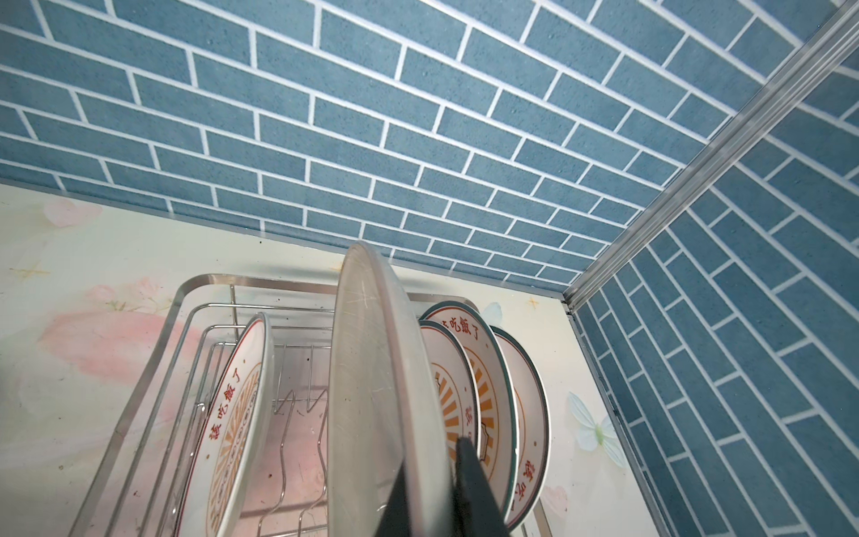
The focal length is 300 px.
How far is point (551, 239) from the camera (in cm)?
58.5
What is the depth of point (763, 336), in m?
0.407
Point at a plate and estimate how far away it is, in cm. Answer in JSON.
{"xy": [457, 316], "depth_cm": 28.8}
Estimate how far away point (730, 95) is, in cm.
42.3
